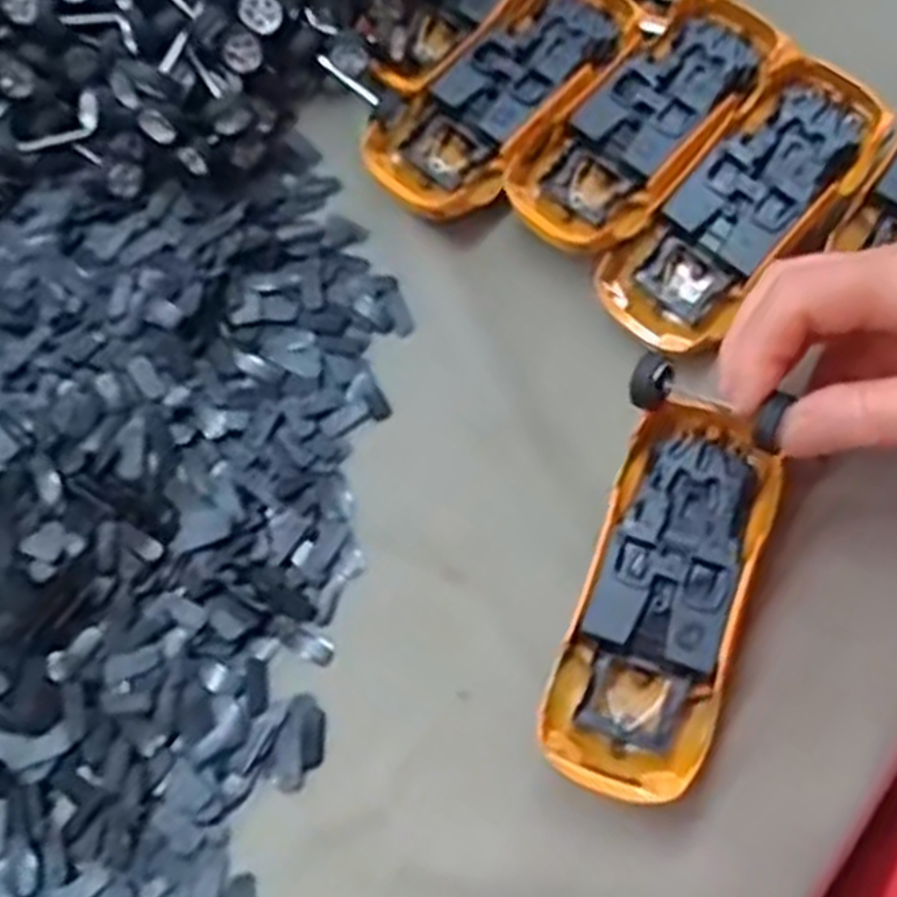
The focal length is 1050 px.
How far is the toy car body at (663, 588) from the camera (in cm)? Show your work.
Endpoints: (730, 415), (602, 795)
True size ~ 13.5 cm
Size in the image = sqrt((730 - 602)**2 + (795 - 415)**2) = 401 px
Depth = focal length * true size / size in the image = 1050 * 13.5 / 401 = 35.3 cm
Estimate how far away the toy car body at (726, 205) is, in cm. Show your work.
Endpoints: (863, 85), (633, 337)
True size ~ 13.5 cm
Size in the image = sqrt((863 - 633)**2 + (337 - 85)**2) = 341 px
Depth = focal length * true size / size in the image = 1050 * 13.5 / 341 = 41.6 cm
